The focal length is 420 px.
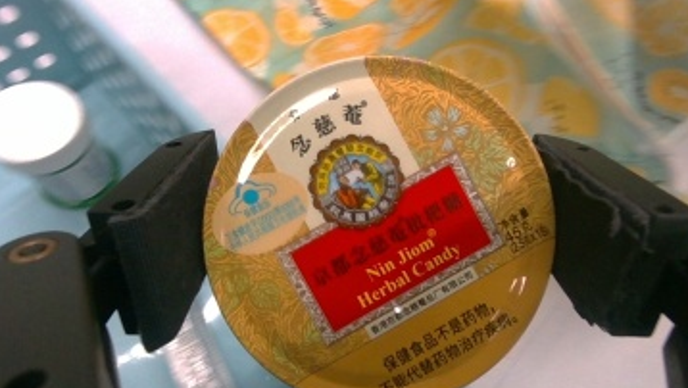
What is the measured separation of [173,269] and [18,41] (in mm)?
208

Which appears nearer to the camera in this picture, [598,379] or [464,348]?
[464,348]

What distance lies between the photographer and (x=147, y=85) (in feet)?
0.538

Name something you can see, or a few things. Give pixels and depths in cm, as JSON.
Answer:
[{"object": "small white-capped jar", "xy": [33, 141], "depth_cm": 17.1}, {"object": "Nin Jiom herbal candy tin", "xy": [377, 229], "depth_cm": 7.5}]

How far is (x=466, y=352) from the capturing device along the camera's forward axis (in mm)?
75

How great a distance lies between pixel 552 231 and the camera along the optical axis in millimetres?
77

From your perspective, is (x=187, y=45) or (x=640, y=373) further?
(x=187, y=45)

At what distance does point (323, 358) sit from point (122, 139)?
0.210m

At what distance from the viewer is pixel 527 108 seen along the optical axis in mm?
277

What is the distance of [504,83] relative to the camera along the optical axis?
27.7 centimetres

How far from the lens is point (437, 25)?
291mm

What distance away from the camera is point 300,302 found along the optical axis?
73mm

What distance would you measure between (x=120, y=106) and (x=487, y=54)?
230 mm

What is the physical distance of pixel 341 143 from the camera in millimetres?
74

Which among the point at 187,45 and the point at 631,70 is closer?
the point at 187,45

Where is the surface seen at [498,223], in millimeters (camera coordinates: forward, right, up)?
(76, 28, -5)

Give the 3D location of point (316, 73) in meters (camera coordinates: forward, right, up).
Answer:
(0.075, -0.005, 0.021)

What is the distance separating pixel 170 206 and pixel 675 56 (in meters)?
0.383
